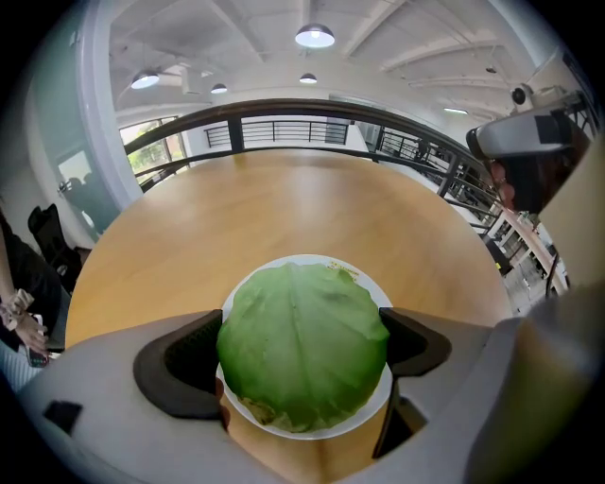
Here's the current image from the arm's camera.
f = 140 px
At what distance from the camera does pixel (274, 129) appear? No need to be exact.
Around 471 cm
Depth to pixel (395, 146), please. No need to be exact.
Around 440 cm
Pixel (183, 213) — depth? No need to be exact.
Around 23 cm
Of pixel (411, 283) and pixel (358, 160), which is a longer way from the camera?
Pixel (358, 160)
I need the actual distance from pixel (395, 146) to pixel (358, 160), not the on-screen one. No need to be exact.
Around 623 cm
closer one? pixel (371, 171) / pixel (194, 287)
Pixel (194, 287)
